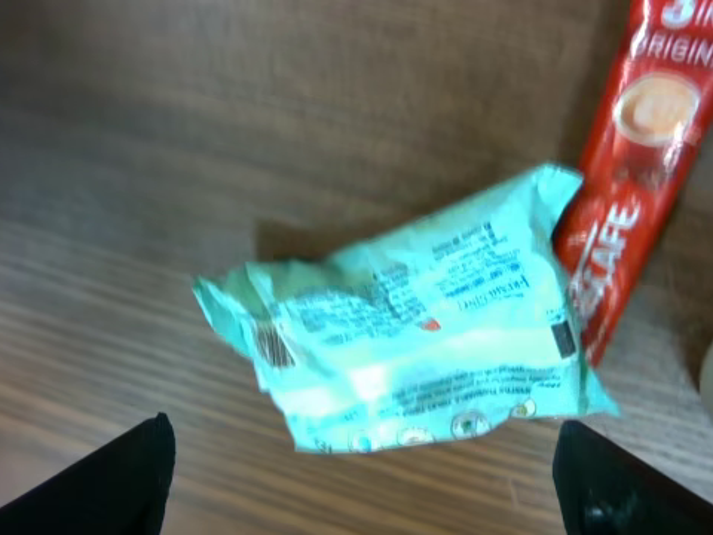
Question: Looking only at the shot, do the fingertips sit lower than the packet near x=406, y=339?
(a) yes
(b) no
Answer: a

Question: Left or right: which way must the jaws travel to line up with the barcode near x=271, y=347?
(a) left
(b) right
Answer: a

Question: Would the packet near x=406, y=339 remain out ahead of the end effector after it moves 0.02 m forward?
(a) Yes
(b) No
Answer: a

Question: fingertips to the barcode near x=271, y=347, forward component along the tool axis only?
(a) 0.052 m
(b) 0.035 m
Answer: a

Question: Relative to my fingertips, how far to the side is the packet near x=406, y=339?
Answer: 0.012 m to the right

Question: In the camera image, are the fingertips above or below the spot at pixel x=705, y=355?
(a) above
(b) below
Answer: b

